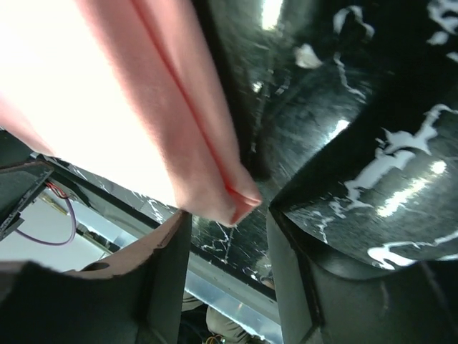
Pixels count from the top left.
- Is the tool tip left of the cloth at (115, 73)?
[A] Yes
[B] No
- B
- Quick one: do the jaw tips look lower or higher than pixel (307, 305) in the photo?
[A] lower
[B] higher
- B
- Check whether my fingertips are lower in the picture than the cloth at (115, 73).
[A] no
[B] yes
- B
